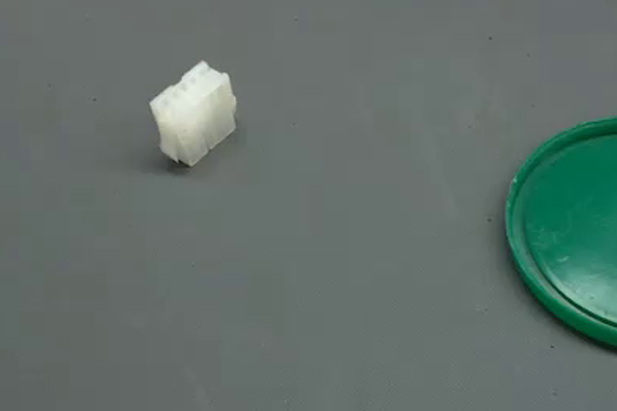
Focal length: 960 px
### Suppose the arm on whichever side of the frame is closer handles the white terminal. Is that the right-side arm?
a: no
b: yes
a

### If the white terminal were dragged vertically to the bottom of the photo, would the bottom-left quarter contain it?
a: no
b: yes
b

